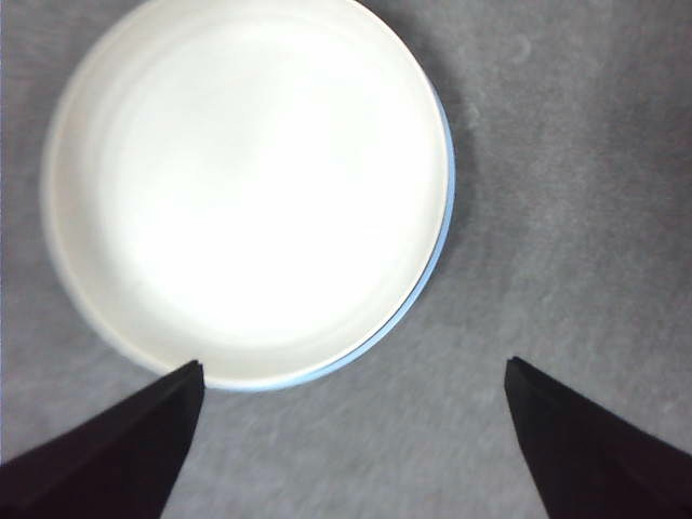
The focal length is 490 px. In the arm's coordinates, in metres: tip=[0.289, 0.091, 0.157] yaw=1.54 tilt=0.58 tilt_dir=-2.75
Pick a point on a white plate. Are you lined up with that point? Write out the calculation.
White plate: at (249, 164)
Spot straight below the gripper: (421, 355)
Gap right in the image: about -0.092 m
Gap up in the image: about 0.101 m
Image right, in the arm's axes = (cos(yaw), sin(yaw)) = (cos(1.54), sin(1.54)) = (0.031, 1.000)
Image up, in the arm's axes = (-sin(yaw), cos(yaw)) = (-1.000, 0.031)
Move = gap right * image right + gap up * image up = -0.092 * (0.031, 1.000) + 0.101 * (-1.000, 0.031) = (-0.104, -0.089) m
New position = tip + move = (0.289, 0.091) + (-0.104, -0.089) = (0.185, 0.002) m
Length of the move = sqrt((-0.104)^2 + (-0.089)^2) = 0.137 m
Lined up (within 0.02 m)? 0.137 >= 0.02, so no
